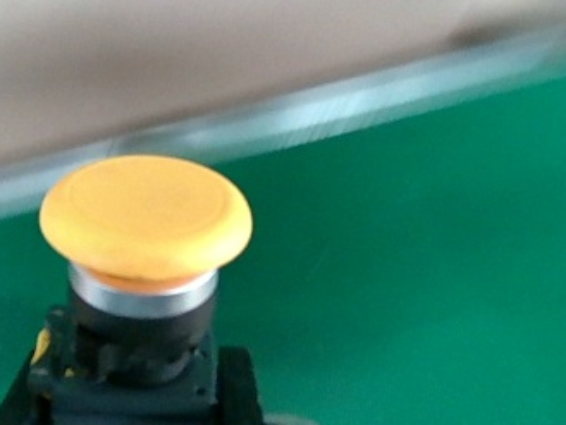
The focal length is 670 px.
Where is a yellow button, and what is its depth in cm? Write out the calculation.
Pixel: (150, 221)
Edges: (40, 222), (250, 222)
Size in pixels = 250 - 40 = 210 px
True size: about 3.9 cm
Distance = focal length * true size / size in pixels = 670 * 3.9 / 210 = 12.4 cm
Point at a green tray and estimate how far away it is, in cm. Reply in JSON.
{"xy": [482, 277], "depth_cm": 18.4}
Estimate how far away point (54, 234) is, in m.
0.123
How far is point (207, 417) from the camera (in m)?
0.126
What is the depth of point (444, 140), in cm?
17.5
